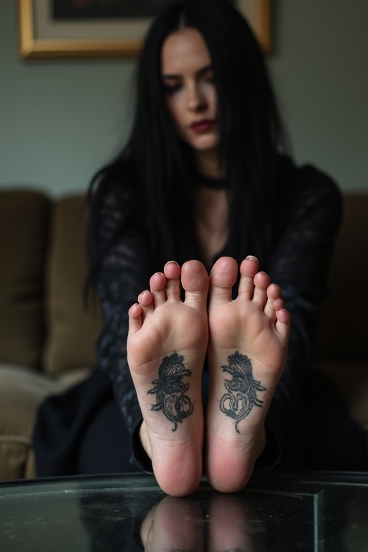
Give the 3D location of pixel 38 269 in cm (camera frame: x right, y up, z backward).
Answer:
(-37, 2, -176)

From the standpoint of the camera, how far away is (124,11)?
75.7 inches

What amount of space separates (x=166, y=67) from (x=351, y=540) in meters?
0.90

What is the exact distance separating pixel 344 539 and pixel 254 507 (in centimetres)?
11

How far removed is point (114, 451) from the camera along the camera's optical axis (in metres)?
0.98

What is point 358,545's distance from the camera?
58 centimetres

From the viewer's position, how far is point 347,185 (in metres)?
1.99

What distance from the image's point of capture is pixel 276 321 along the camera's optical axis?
770mm

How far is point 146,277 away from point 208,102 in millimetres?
342

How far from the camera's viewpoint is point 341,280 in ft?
5.48

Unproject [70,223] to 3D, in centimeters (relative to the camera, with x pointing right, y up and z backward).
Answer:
(-29, 13, -177)

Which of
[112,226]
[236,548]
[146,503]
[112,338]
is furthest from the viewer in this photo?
[112,226]

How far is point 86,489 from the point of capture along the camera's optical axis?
29.1 inches

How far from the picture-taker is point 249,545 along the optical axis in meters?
0.58

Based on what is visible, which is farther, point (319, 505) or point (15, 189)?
point (15, 189)

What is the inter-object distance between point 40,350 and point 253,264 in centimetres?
107

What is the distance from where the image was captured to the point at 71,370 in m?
1.70

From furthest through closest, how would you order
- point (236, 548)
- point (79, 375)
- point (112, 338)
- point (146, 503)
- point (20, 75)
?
point (20, 75) > point (79, 375) > point (112, 338) > point (146, 503) > point (236, 548)

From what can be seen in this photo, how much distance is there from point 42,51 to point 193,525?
62.9 inches

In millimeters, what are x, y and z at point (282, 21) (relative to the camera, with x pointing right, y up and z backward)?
(272, 702, -1925)

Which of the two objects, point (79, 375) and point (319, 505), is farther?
point (79, 375)

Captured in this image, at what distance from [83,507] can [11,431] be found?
51 centimetres

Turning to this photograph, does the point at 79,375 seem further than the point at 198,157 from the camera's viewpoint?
Yes
